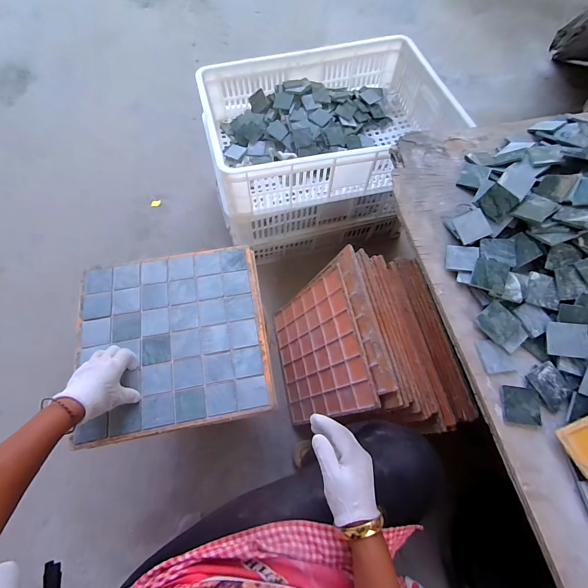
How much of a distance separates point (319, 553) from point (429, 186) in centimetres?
59.3

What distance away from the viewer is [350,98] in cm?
88.6

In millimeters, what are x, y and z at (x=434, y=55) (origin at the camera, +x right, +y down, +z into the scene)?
(681, -1161, 1507)

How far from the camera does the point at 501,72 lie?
1.501 metres

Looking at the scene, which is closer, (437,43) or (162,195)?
(162,195)

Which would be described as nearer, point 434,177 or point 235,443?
point 434,177

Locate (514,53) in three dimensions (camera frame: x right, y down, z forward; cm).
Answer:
(105.0, -114.3, 147.3)

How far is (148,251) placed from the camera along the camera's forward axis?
3.462 feet

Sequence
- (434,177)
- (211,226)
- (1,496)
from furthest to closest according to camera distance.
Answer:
(211,226) > (434,177) > (1,496)

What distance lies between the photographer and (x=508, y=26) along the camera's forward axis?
1554mm

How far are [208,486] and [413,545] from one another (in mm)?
517

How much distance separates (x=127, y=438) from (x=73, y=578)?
48.5 centimetres

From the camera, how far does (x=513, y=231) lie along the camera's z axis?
49.8cm

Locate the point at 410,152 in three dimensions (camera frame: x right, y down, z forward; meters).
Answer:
(0.227, -0.277, 0.606)

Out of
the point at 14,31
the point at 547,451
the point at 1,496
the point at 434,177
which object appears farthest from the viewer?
the point at 14,31

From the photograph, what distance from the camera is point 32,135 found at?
3.854 feet

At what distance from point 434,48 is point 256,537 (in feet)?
6.609

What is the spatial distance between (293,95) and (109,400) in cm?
84.0

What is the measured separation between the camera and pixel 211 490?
770 mm

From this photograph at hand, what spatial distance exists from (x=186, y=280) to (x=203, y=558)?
1.416 feet

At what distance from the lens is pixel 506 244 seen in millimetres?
490

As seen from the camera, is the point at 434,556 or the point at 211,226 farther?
the point at 211,226

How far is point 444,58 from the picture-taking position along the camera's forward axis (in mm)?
1513
